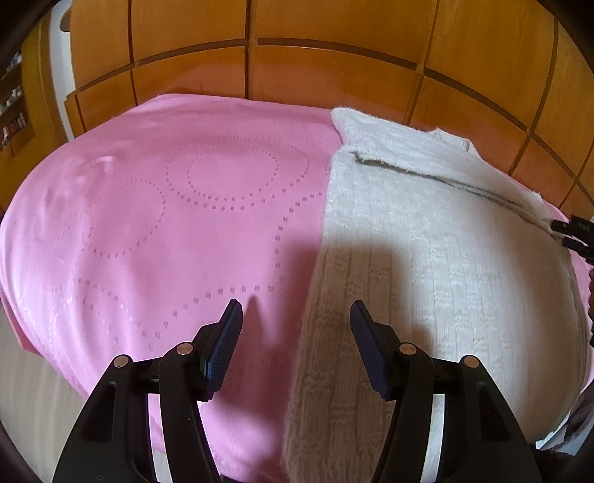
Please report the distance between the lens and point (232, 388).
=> 106 mm
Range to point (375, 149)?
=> 235 mm
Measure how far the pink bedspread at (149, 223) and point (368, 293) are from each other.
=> 185 mm
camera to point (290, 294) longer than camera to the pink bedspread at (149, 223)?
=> no
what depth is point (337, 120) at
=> 291 mm
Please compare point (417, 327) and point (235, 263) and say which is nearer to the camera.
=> point (417, 327)
